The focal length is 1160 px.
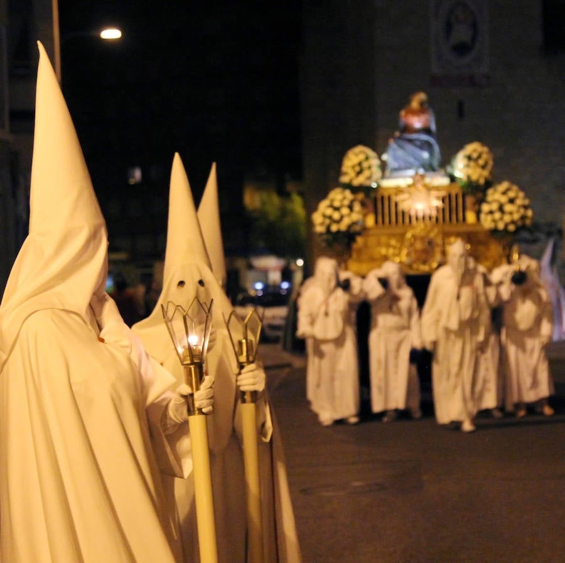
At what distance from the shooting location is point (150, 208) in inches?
2749

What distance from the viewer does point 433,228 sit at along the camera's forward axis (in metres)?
16.5

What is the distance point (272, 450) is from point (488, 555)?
2425 millimetres

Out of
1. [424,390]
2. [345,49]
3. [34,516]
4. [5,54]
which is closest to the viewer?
[34,516]

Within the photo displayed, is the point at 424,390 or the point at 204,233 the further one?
the point at 424,390

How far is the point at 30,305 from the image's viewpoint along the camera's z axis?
4.11 metres

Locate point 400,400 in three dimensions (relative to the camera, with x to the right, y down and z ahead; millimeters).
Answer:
(1488, 1499, 14656)

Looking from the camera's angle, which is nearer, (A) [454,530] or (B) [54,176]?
(B) [54,176]

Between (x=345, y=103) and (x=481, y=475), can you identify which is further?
(x=345, y=103)

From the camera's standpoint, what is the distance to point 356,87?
37.0m

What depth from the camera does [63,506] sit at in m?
3.95

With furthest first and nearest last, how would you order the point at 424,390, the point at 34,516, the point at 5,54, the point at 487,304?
the point at 424,390, the point at 487,304, the point at 5,54, the point at 34,516

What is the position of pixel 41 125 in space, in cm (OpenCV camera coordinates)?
(-91, -59, 436)

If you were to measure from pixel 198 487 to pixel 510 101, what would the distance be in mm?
31348

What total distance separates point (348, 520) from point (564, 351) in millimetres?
18580

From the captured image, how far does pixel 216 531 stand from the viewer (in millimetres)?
6129

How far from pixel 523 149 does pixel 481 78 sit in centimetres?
250

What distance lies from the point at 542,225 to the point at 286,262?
30519 mm

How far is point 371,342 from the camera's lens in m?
14.9

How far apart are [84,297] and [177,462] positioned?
0.90 metres

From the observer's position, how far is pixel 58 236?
13.8 feet

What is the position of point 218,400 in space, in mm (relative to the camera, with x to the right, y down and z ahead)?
(-333, 620, 6059)

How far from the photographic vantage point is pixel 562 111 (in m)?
34.8
